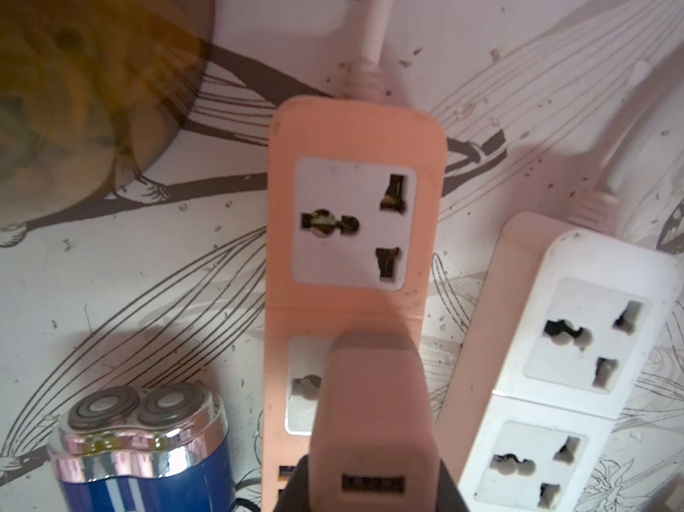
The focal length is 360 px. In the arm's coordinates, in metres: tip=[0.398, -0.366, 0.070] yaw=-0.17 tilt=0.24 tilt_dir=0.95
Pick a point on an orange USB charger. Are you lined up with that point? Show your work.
Orange USB charger: pixel (370, 404)
Spot straight below the gripper: (372, 477)
Error right in the image ≈ -0.002 m
Error up in the image ≈ 0.028 m
Image right, in the arm's axes = (cos(yaw), sin(yaw)) = (cos(-0.17), sin(-0.17)) = (0.986, -0.169)
Image up, in the arm's axes = (-sin(yaw), cos(yaw)) = (0.169, 0.986)
Move = error right · image right + error up · image up = -0.002 · (0.986, -0.169) + 0.028 · (0.169, 0.986) = (0.003, 0.028) m
Target = tip + move = (0.398, -0.366) + (0.003, 0.028) = (0.401, -0.338) m
Distance to move = √(0.003² + 0.028²) = 0.028 m
Lined up (within 0.02 m)? 0.028 ≥ 0.02, so no
